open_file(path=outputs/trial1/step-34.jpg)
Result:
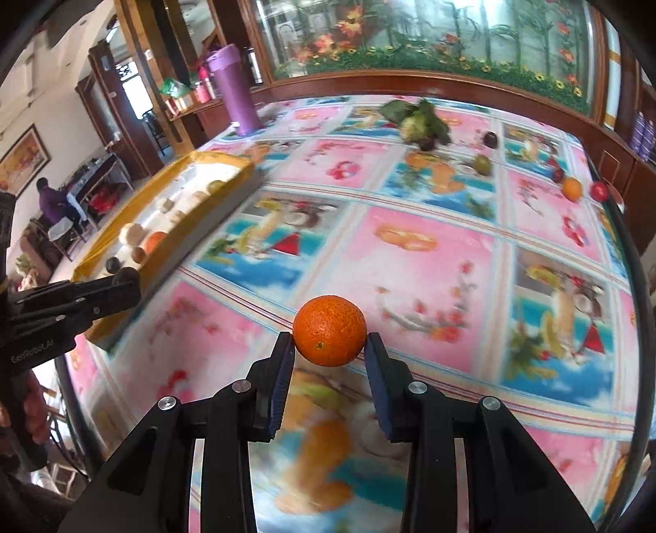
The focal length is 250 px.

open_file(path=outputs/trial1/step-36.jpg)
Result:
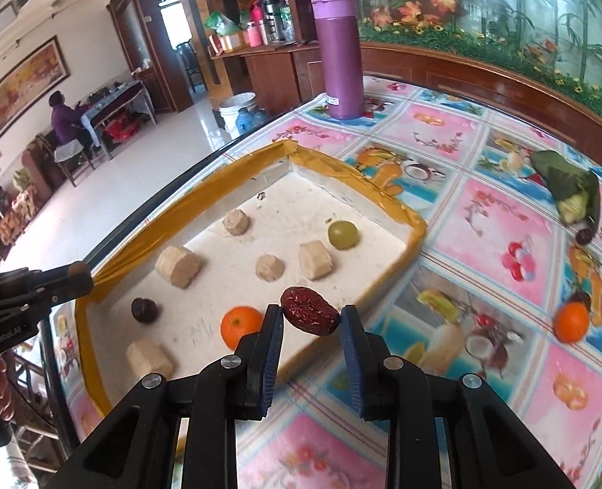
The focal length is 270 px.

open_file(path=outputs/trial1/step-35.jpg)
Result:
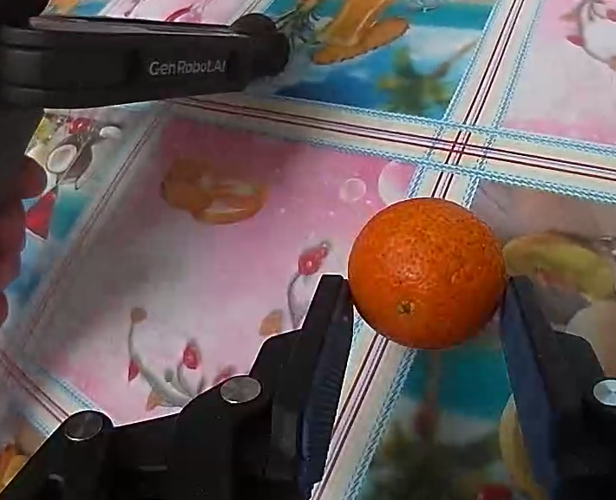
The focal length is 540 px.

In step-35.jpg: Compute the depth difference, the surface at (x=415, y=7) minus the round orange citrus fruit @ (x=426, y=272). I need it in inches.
Along the optical axis, the surface at (x=415, y=7) is offset behind the round orange citrus fruit @ (x=426, y=272) by 5 inches.

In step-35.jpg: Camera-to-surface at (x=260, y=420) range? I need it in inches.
The surface at (x=260, y=420) is at a depth of 3 inches.

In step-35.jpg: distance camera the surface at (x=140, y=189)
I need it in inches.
From where the picture was taken, the surface at (x=140, y=189) is about 9 inches away.

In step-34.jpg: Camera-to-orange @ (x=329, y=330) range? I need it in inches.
Relative to the camera, the orange @ (x=329, y=330) sits at a depth of 4 inches.

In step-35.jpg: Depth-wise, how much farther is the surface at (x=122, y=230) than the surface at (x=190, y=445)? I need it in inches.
Relative to the surface at (x=190, y=445), the surface at (x=122, y=230) is further back by 6 inches.

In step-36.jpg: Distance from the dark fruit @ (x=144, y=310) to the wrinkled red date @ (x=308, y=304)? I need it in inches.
The distance of the wrinkled red date @ (x=308, y=304) from the dark fruit @ (x=144, y=310) is about 7 inches.

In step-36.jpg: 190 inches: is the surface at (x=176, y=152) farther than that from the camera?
No

